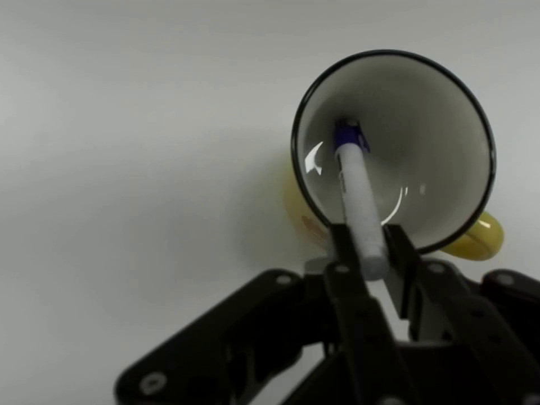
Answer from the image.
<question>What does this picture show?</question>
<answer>A black gripper is at a white marker with a blue cap, which rests inside a yellow mug with a white interior on a pale surface.</answer>
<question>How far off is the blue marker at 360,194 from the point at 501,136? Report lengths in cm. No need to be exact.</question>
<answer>Just about 16cm.</answer>
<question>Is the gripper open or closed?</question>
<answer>Its fingers are nearly closed, with the marker between them.</answer>
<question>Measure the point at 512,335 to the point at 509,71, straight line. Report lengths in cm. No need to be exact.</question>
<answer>~26cm</answer>
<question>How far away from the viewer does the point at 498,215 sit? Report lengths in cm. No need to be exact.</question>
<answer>That's 27cm.</answer>
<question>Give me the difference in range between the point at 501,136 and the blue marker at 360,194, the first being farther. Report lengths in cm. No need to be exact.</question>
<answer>The gap is 10cm.</answer>
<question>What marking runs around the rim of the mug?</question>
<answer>A thin dark line</answer>
